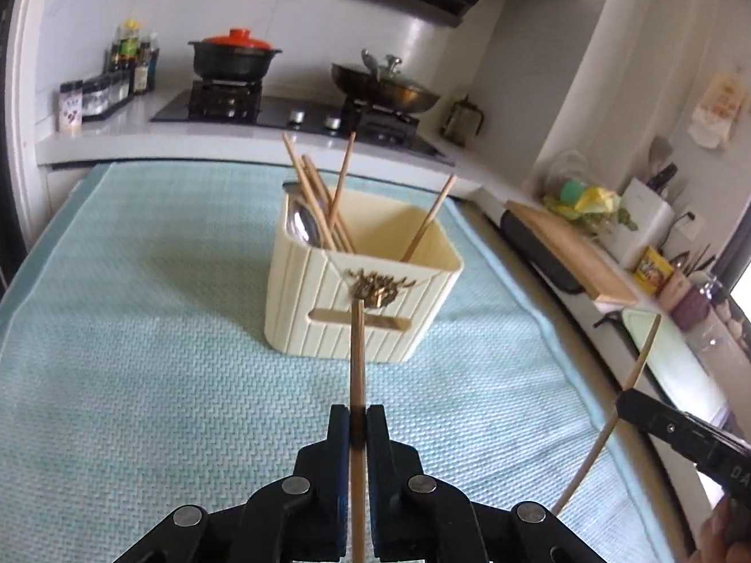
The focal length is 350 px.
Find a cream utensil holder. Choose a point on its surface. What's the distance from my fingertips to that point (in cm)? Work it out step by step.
Where the fingertips would meet: at (353, 417), depth: about 13.1 cm
Cream utensil holder: at (310, 281), depth: about 27.6 cm
Forward = object depth - fingertip depth = 27.6 - 13.1 = 14.5 cm
Right of the fingertips: about -3.4 cm
Down from the fingertips: about -7.0 cm
Total distance = sqrt(forward^2 + right^2 + down^2) = sqrt(14.5^2 + (-3.4)^2 + (-7.0)^2) = 16.5 cm
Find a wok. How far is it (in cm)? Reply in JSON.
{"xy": [386, 89], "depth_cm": 72.5}
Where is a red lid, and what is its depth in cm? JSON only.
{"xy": [238, 37], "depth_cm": 61.2}
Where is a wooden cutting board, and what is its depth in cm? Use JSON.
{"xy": [560, 237], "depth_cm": 64.1}
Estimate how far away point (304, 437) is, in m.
0.28
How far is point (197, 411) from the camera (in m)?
0.27
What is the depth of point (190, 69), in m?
0.82
